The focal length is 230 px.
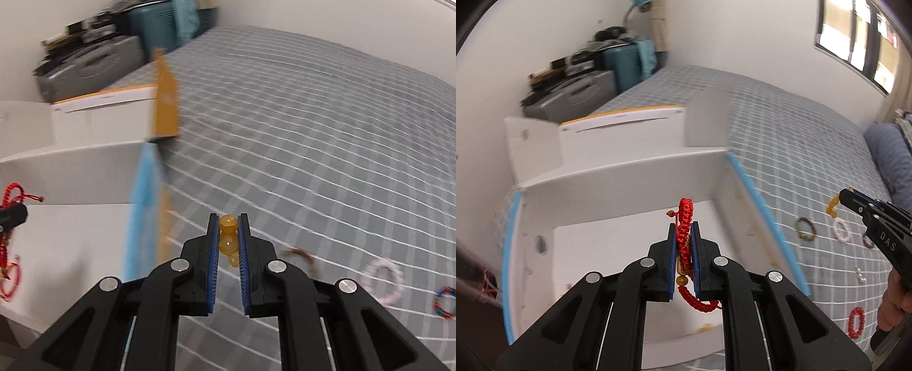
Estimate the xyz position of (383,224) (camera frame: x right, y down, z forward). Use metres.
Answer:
(0.248, 0.068, 0.303)

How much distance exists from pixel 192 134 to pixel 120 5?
79.9cm

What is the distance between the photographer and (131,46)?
0.750 meters

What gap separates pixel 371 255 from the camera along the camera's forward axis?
271 mm

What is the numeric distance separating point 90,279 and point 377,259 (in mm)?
402

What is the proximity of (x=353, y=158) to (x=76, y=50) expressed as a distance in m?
1.012

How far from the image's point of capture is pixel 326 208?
33.3 cm

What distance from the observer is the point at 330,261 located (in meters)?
0.274

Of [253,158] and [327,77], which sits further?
[327,77]

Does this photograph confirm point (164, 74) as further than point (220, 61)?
No

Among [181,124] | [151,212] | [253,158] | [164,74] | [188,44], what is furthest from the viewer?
[188,44]

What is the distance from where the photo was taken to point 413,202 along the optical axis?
1.067 ft

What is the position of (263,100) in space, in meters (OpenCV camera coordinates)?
(0.095, -0.224, 0.572)

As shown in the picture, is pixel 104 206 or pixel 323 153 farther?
pixel 323 153

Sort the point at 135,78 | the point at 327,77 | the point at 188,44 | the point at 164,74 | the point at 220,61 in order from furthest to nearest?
the point at 188,44
the point at 220,61
the point at 135,78
the point at 327,77
the point at 164,74

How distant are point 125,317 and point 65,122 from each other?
567 millimetres

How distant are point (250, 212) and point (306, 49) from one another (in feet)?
2.600

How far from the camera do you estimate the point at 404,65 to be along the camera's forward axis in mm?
684

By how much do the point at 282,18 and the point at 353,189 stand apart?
0.955 meters

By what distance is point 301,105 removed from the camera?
1.824ft

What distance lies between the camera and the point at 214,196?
1.160 feet

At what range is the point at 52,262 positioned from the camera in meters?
0.266

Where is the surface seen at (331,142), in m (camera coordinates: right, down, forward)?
(0.221, -0.089, 0.448)
